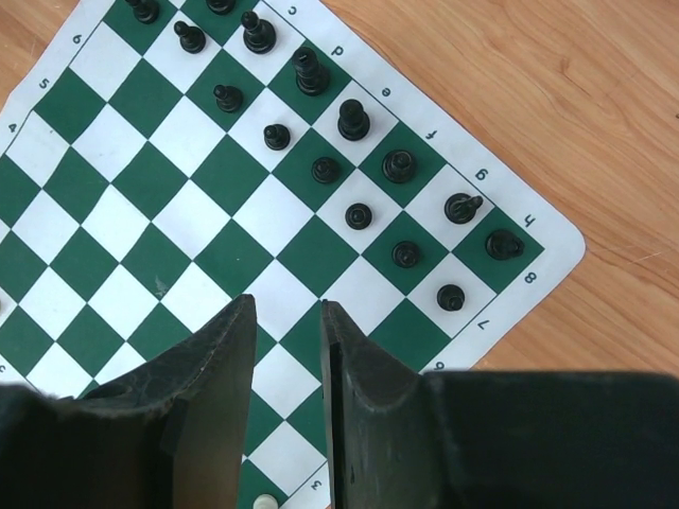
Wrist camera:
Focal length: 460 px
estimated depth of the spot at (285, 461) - 11.5 in.
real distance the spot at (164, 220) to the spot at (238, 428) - 8.0 in.
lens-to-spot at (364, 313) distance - 11.0 in.
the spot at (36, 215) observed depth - 11.4 in.
